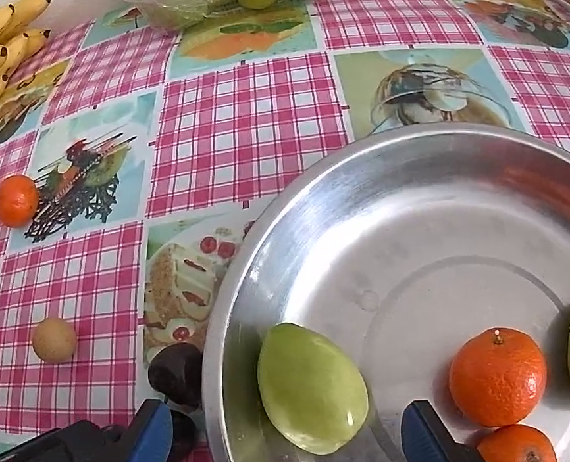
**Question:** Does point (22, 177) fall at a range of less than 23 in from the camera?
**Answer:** Yes.

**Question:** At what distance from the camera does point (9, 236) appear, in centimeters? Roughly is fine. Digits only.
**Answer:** 25

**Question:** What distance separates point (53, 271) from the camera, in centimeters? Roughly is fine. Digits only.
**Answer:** 23

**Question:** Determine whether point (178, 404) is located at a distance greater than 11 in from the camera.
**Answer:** No.

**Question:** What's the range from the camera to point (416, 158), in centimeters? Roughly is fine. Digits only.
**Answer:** 19

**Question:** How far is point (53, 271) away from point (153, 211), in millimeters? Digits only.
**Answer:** 77

